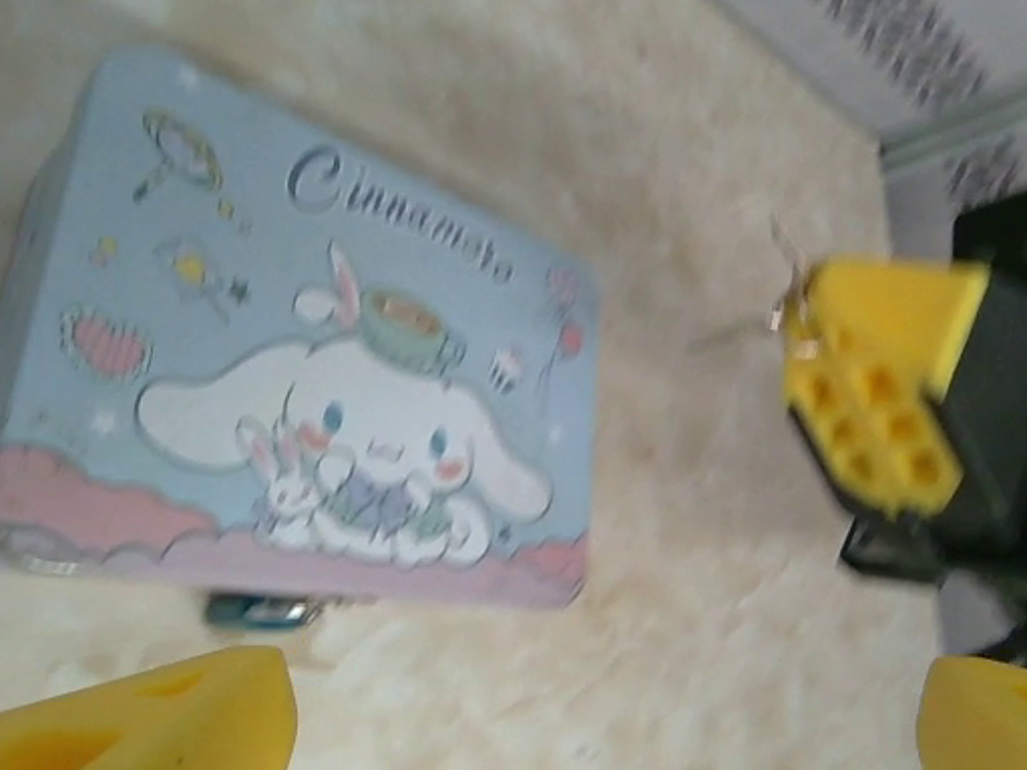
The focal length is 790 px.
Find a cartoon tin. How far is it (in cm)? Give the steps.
Pixel: (278, 405)
Opposite edges: (266, 591), (319, 129)
Apparent size = √((319 - 266)² + (591 - 129)²) = 465 px
Real size ≈ 12.9 cm
Depth = focal length × real size / apparent size = 790 × 12.9 / 465 = 21.9 cm
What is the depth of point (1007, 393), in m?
0.184
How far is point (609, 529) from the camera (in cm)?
39.7
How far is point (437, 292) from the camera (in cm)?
24.8
